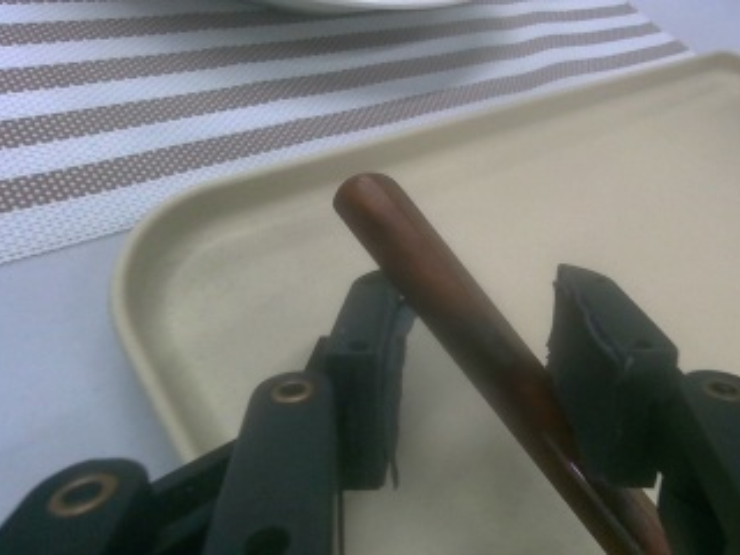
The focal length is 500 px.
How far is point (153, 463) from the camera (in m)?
0.101
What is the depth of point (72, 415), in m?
0.102
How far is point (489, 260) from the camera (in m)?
0.159
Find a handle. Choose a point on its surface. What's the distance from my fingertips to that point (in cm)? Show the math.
Where the fingertips would meet: pixel (473, 311), depth ≈ 11.4 cm
Handle: pixel (449, 287), depth ≈ 8.7 cm
Ahead = object depth - fingertip depth = 8.7 - 11.4 = -2.7 cm
Right of the fingertips ≈ -0.6 cm
Down from the fingertips ≈ -0.6 cm
Straight-line distance = sqrt(ahead^2 + right^2 + down^2) = sqrt((-2.7)^2 + (-0.6)^2 + (-0.6)^2) = 2.8 cm
